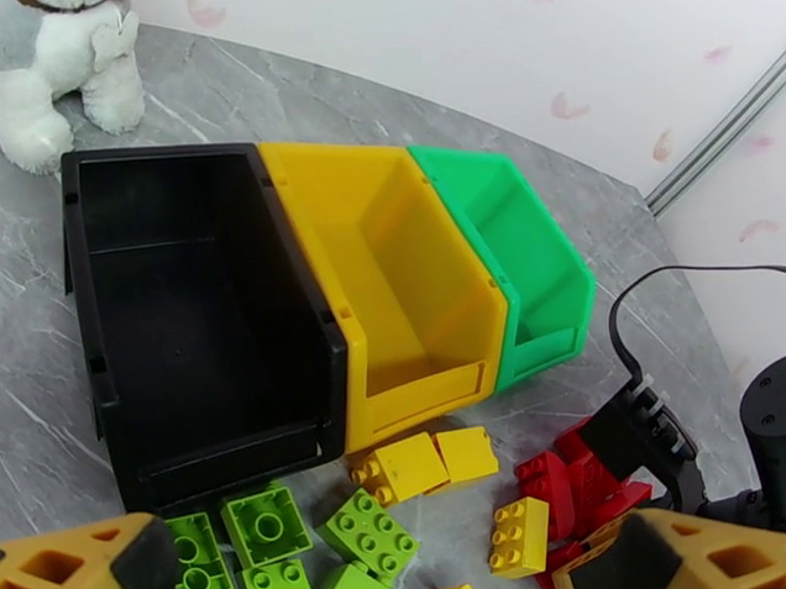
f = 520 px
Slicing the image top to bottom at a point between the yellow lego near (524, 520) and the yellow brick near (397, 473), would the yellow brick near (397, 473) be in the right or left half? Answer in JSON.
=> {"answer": "left"}
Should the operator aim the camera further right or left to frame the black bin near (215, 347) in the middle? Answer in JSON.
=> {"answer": "left"}
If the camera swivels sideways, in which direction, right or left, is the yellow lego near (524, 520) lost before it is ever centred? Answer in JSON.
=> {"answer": "left"}
